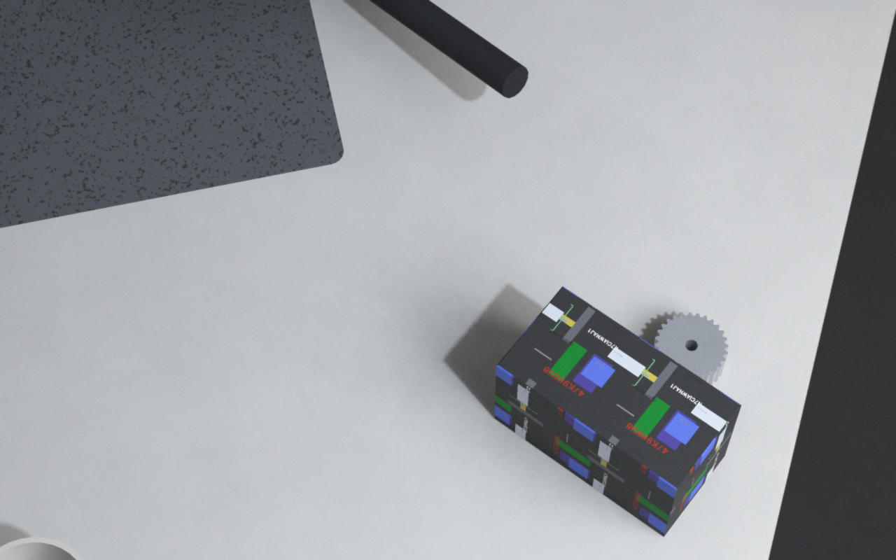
Measure the straight-line distance from the box @ (614, 410) to the gear @ (694, 345).
[A] 6 centimeters
[B] 11 centimeters
[C] 28 centimeters
[D] 17 centimeters
Answer: [B] 11 centimeters
How much distance lies between point (562, 409) and point (376, 421), point to point?
[A] 13 centimeters
[B] 7 centimeters
[C] 4 centimeters
[D] 2 centimeters
Answer: [A] 13 centimeters
Give the 3D distance separating point (506, 449) and point (842, 84).
[A] 11 centimeters
[B] 60 centimeters
[C] 19 centimeters
[D] 34 centimeters
Answer: [D] 34 centimeters
Need depth of the gear @ (694, 345) from the camera.
[A] 52 centimeters
[B] 230 centimeters
[C] 109 centimeters
[D] 25 centimeters
Answer: [C] 109 centimeters
please estimate depth for the box @ (614, 410)
[A] 101 centimeters
[B] 194 centimeters
Answer: [A] 101 centimeters
Find the difference in distance from the camera, point (551, 187) versus point (562, 409).
[A] 8 centimeters
[B] 30 centimeters
[C] 15 centimeters
Answer: [C] 15 centimeters
Judge whether point (376, 421) lies more than 300 centimeters away from the camera.
[A] Yes
[B] No
Answer: [B] No
